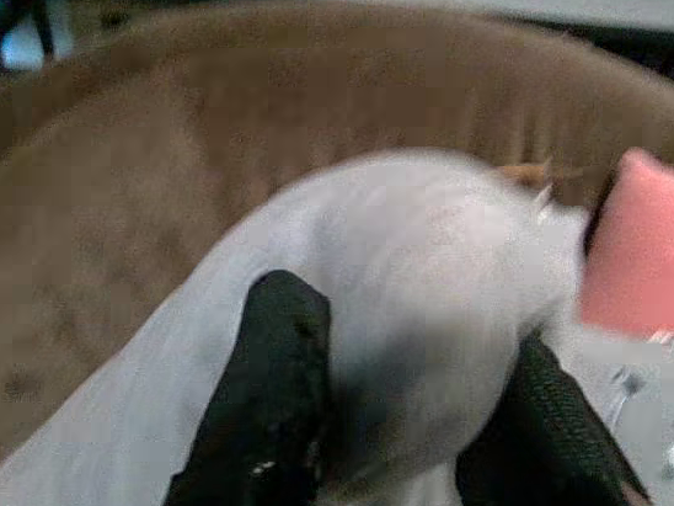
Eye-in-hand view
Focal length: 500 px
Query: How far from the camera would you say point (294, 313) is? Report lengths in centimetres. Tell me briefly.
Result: Looking through the camera, point (294, 313) is about 6.8 cm away.
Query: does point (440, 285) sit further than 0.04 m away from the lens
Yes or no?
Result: Yes.
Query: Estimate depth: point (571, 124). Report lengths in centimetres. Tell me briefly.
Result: Point (571, 124) has a depth from the camera of 43.6 cm.
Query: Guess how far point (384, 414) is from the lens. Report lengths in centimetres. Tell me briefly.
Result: In camera coordinates, point (384, 414) has a depth of 6.3 cm.
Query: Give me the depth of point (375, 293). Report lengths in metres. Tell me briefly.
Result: The camera sees point (375, 293) at a depth of 0.068 m.
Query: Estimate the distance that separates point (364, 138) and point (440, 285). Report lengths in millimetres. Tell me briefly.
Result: Straight-line distance, point (364, 138) to point (440, 285): 373 mm.
